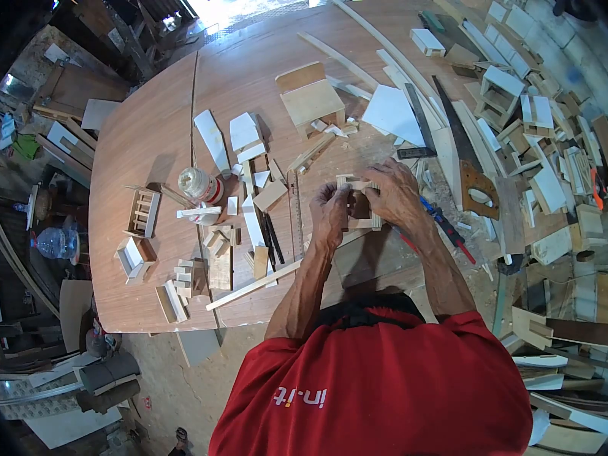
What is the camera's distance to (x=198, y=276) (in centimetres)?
64.0

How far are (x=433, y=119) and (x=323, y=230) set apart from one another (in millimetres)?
483

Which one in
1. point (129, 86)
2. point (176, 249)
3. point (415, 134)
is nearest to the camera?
point (415, 134)

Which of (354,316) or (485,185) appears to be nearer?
(354,316)

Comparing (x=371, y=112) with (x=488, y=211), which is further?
(x=371, y=112)

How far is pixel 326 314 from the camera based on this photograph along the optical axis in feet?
1.50

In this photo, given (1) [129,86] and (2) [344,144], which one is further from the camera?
(1) [129,86]

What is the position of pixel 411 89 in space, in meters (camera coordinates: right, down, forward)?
(0.317, -0.424, 0.560)

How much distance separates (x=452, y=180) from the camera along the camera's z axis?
0.52 metres

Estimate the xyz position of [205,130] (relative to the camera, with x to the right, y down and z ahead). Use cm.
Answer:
(-34.1, -33.5, 70.3)

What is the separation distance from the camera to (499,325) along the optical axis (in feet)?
3.46

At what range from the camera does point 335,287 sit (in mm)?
551

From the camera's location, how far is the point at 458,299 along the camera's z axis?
0.30 metres

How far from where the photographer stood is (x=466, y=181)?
18.62 inches

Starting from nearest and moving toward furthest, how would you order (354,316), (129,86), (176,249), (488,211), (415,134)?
1. (354,316)
2. (488,211)
3. (415,134)
4. (176,249)
5. (129,86)

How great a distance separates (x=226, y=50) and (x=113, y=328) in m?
1.33

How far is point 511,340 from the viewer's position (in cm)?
100.4

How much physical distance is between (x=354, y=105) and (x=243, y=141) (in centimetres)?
34.2

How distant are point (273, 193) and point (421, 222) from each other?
390 millimetres

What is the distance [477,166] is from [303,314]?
0.57m

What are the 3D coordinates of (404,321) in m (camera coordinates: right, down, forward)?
(0.185, 0.171, 0.379)

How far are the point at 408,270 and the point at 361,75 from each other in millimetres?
603

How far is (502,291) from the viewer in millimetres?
1079
